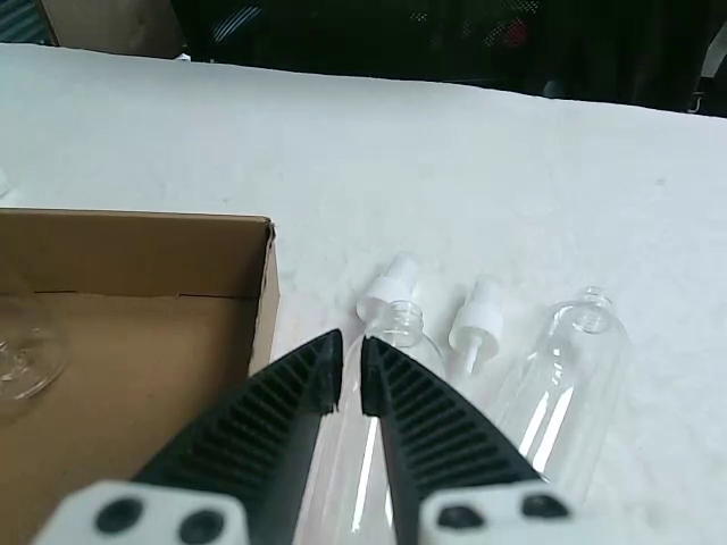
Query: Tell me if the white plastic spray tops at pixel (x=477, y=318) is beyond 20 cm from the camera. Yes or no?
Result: Yes.
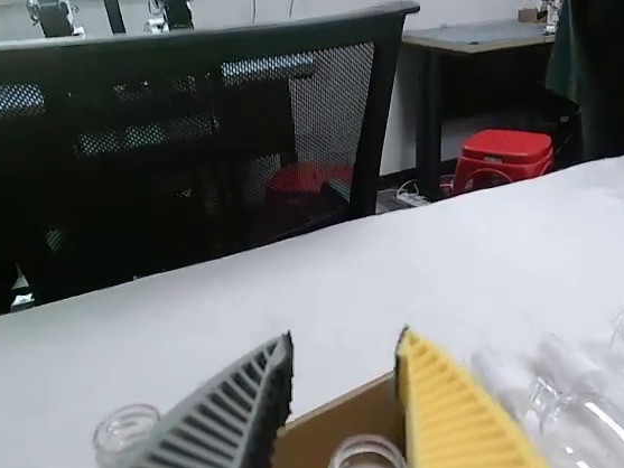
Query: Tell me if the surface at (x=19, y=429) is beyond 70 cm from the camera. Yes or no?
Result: No.
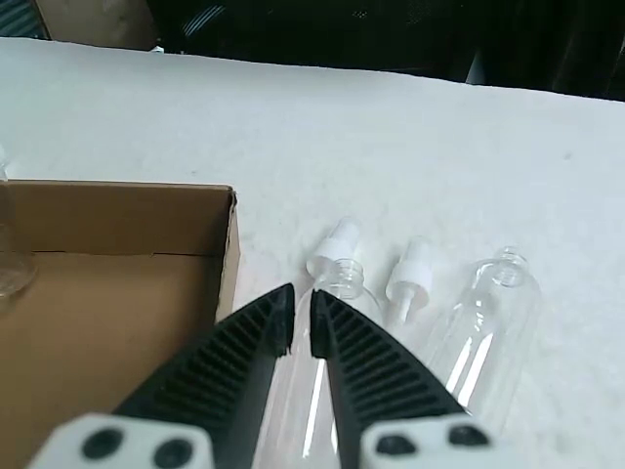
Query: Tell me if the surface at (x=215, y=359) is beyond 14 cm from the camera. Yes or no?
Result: No.
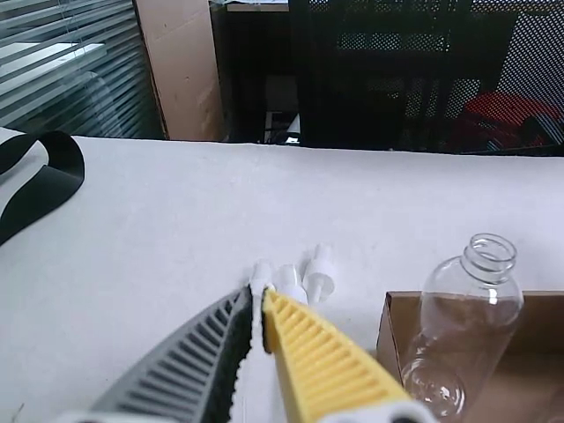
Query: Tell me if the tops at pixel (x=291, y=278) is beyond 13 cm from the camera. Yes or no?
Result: Yes.
